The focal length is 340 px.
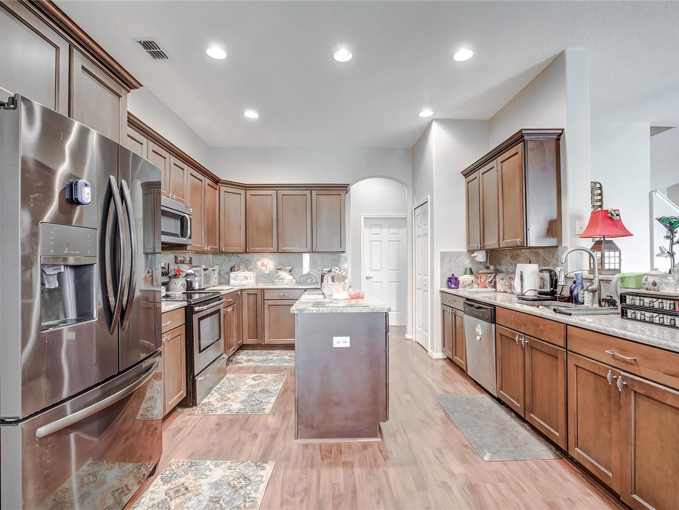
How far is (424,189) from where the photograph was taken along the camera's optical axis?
189 inches

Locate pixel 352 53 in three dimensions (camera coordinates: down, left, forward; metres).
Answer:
(-1.68, -0.11, 2.88)

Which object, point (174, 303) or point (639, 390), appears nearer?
point (639, 390)

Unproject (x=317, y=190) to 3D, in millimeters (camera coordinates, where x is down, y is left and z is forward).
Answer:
(-970, 319, 5165)

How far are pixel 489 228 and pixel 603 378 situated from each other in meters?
2.19

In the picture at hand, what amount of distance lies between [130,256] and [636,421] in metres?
2.47

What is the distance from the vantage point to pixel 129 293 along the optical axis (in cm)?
167

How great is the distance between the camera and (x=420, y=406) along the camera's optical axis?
115 inches

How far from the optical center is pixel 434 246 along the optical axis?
4.34 metres

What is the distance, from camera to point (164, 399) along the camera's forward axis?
2.56 metres

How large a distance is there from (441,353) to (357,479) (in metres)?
2.67

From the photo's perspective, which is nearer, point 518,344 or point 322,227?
point 518,344

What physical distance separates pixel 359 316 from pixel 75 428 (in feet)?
5.17

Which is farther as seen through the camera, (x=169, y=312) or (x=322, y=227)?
(x=322, y=227)

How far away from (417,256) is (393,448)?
326 centimetres

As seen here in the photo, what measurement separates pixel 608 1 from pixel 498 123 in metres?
1.85

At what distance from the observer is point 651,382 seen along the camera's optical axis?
4.89 ft

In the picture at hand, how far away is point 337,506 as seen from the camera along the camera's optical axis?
1.73 m

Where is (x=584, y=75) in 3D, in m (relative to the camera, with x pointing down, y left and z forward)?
(-1.51, -2.06, 2.89)

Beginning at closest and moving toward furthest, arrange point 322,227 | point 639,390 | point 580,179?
point 639,390
point 580,179
point 322,227

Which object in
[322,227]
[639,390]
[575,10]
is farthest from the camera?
[322,227]

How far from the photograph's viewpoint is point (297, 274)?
17.9ft

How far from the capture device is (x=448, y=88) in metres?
3.52
